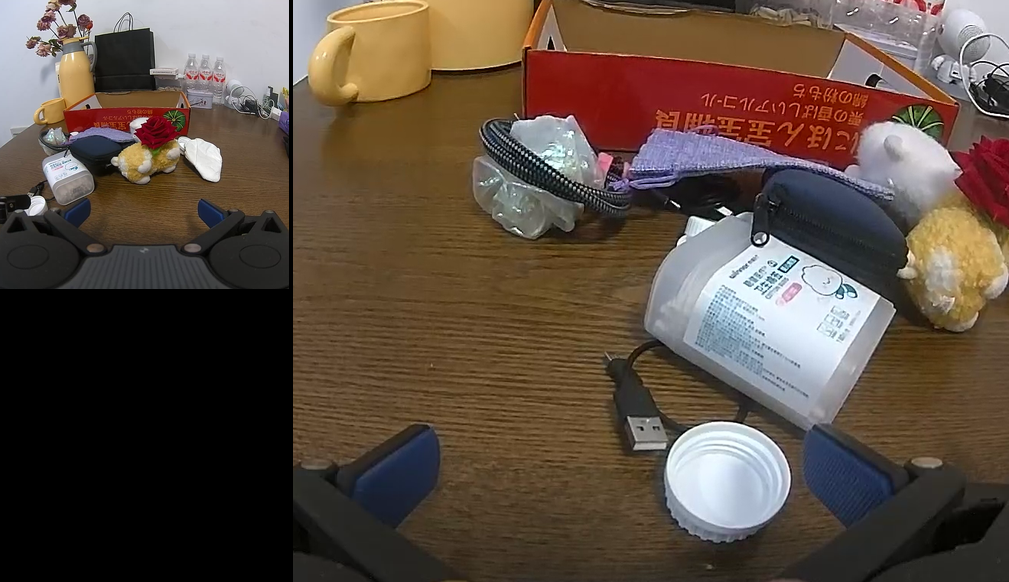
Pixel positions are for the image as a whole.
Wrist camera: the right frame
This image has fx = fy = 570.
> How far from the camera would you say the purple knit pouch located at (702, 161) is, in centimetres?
Estimated at 30.2 centimetres.
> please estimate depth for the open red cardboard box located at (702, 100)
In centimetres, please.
The depth is 36.1 centimetres.
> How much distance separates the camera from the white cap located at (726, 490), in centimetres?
Depth: 17.2 centimetres.
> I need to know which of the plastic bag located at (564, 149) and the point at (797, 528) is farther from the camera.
The plastic bag located at (564, 149) is further away.
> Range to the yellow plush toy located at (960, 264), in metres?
Its depth is about 0.242 metres.
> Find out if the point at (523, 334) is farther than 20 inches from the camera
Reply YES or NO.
NO
